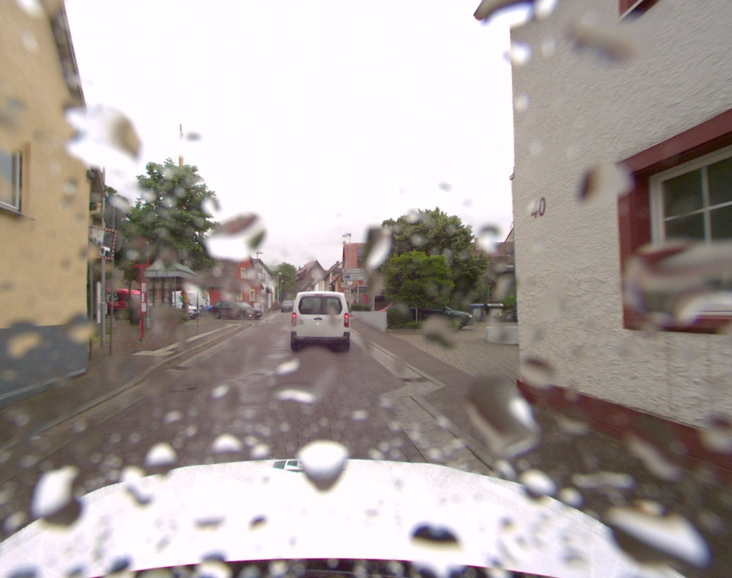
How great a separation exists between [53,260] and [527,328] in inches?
301

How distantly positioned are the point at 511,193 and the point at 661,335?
3061 millimetres

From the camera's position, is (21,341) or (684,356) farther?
(21,341)

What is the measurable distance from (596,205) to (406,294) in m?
15.7

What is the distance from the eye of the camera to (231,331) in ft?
60.7

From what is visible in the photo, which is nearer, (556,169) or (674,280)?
(674,280)

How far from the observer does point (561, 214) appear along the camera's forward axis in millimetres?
5589

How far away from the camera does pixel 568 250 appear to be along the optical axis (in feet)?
18.0

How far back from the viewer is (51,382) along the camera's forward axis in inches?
253

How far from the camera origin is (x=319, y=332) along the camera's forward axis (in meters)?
12.3

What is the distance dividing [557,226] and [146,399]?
638 centimetres

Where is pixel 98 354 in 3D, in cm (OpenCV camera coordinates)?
(-678, 164, 1005)

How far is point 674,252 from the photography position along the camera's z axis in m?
4.56

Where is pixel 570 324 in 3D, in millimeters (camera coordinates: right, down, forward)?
(2311, 410, 5444)

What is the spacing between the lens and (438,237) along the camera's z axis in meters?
35.8

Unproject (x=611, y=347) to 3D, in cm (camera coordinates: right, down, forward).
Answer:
(242, 59, 481)

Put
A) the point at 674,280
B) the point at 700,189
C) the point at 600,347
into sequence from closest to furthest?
the point at 700,189 < the point at 674,280 < the point at 600,347

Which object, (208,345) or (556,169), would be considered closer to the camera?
(556,169)

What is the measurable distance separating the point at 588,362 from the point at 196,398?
5.44 m

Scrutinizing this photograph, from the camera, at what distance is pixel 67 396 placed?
6.23 metres

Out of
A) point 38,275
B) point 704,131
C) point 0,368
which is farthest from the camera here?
point 38,275

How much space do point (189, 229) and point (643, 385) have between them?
2146cm

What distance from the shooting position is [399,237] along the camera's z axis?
35484 millimetres
